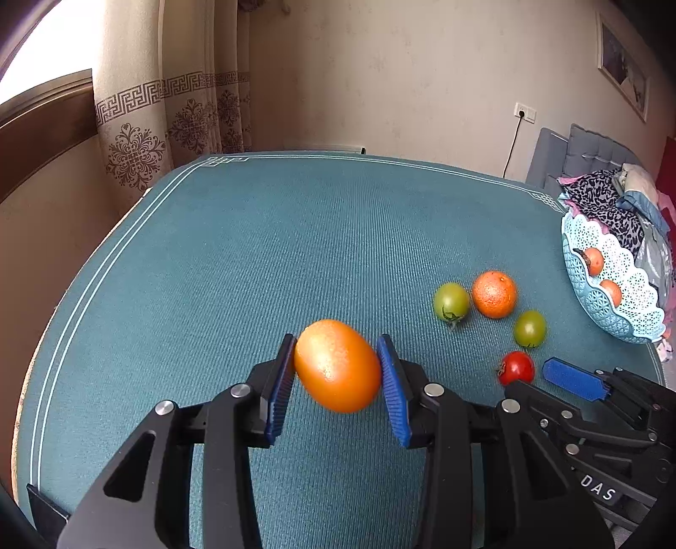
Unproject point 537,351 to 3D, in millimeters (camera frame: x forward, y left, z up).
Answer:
(166, -173, -64)

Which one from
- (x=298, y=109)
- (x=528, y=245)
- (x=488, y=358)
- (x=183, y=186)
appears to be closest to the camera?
(x=488, y=358)

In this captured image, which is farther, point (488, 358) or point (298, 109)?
point (298, 109)

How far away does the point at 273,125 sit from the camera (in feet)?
3.787

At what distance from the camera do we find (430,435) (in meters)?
0.062

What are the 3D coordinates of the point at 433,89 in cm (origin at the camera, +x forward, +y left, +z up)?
(101.2, -50.4, 96.5)

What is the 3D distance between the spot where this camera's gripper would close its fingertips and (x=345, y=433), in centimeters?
5.4

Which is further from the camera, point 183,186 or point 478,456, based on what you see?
point 183,186

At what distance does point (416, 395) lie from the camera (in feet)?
0.247

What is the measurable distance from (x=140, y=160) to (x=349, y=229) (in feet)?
1.498

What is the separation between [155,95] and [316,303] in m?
0.512

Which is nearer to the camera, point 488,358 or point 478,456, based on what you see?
point 478,456

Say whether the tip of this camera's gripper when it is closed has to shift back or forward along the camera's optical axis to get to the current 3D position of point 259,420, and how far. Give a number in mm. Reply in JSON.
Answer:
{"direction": "back", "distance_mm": 63}

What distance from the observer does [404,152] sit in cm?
127.3

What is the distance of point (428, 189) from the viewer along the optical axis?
34.8cm

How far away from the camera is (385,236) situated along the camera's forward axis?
254mm

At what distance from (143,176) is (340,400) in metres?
0.553

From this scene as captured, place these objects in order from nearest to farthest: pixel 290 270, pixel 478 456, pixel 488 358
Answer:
pixel 478 456, pixel 488 358, pixel 290 270

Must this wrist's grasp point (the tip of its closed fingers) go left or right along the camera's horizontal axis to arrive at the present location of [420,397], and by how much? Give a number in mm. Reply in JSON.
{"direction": "right", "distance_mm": 28}

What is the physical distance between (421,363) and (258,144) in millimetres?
1393

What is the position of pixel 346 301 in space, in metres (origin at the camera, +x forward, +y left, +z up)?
(0.195, -0.008, -0.018)

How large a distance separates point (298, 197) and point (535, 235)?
0.337 metres

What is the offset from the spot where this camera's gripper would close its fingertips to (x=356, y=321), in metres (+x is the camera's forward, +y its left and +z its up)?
(0.053, -0.015, 0.003)

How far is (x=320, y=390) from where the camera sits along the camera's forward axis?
99 millimetres

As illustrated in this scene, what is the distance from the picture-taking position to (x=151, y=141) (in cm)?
36.4

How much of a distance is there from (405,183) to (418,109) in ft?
3.600

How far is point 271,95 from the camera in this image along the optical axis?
103.4 centimetres
